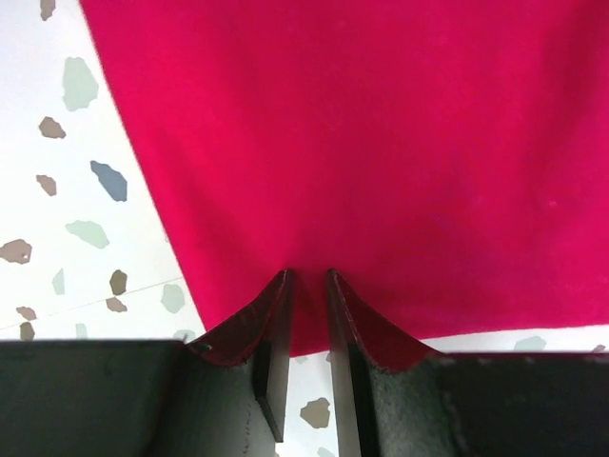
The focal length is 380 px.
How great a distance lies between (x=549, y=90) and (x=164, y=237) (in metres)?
0.15

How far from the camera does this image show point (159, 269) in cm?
16.4

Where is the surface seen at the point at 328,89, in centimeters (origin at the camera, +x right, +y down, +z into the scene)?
(0.6, -4.9, 12.7)

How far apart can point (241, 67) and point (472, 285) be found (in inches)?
4.60

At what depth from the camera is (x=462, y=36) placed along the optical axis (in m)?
0.12

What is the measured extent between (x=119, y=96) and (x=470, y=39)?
12.3 centimetres

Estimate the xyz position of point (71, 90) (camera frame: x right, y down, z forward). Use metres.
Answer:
(-0.092, -0.055, 0.141)

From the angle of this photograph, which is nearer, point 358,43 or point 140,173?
point 358,43

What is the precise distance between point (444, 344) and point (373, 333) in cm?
8.4

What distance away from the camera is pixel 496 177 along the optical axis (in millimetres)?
130

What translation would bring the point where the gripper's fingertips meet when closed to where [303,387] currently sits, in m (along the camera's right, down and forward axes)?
(-0.003, 0.054, 0.026)

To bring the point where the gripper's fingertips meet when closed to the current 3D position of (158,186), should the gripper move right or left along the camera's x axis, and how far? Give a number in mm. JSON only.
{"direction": "left", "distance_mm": 59}

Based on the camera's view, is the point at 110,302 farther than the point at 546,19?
Yes

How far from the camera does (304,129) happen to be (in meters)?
0.13

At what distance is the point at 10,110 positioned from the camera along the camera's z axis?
0.15 m

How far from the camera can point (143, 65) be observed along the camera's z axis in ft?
0.43

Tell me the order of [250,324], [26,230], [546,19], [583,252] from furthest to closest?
[26,230] → [583,252] → [546,19] → [250,324]

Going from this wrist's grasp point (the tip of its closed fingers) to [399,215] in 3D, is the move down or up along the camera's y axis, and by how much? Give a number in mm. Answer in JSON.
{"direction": "up", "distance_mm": 25}

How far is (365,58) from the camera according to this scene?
12.2 centimetres

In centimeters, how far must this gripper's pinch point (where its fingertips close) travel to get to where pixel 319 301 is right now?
1.2

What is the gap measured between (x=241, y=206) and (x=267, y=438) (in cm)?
9.0

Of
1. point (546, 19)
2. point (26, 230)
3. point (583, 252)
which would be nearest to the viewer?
point (546, 19)

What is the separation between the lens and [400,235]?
14.1 cm

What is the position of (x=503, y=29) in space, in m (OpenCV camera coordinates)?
(0.060, -0.064, 0.115)

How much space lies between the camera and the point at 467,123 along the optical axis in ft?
0.41

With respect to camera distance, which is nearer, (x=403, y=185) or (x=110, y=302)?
(x=403, y=185)
